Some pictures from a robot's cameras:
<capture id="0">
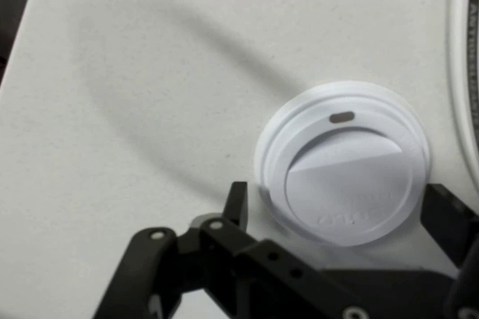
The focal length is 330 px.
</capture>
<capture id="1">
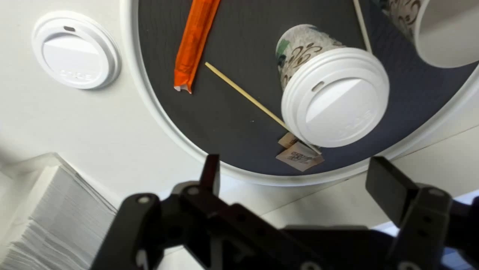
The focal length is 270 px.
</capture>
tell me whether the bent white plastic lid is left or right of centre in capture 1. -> right
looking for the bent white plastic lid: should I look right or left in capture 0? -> right
